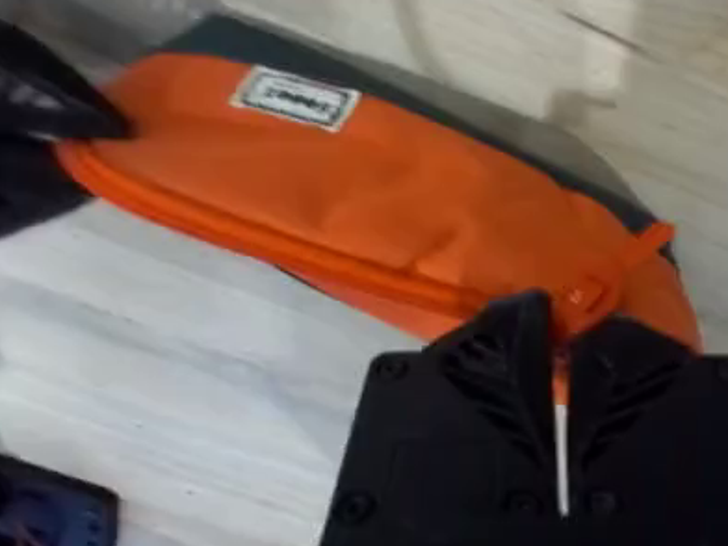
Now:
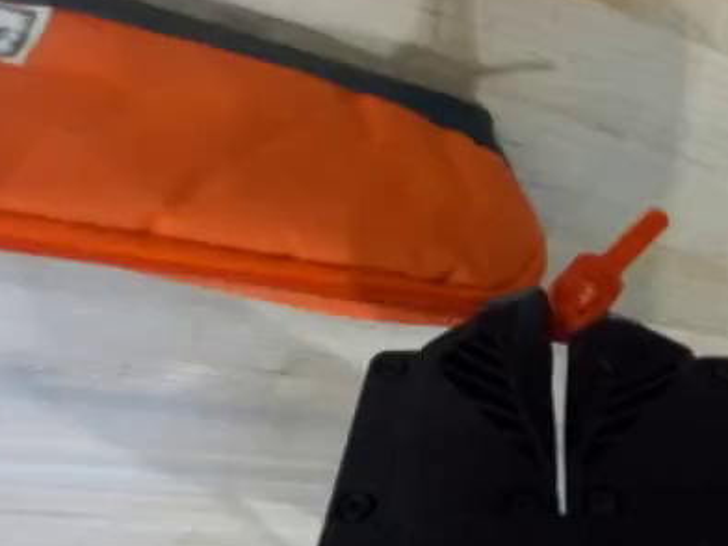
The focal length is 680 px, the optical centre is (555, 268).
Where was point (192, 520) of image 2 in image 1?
hidden
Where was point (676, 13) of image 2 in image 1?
out of view
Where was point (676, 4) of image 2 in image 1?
out of view
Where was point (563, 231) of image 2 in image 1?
out of view
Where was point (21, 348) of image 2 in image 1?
[278, 358]
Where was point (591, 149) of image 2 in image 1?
out of view
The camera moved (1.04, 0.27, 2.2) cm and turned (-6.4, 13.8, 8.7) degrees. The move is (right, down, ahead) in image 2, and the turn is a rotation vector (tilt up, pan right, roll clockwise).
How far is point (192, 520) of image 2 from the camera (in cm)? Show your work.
Match in image 1: hidden, so can't triangulate
Depth by eye ≈ 38.1 cm
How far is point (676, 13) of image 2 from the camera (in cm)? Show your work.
Match in image 1: out of view, so can't triangulate
Depth by eye ≈ 24.7 cm
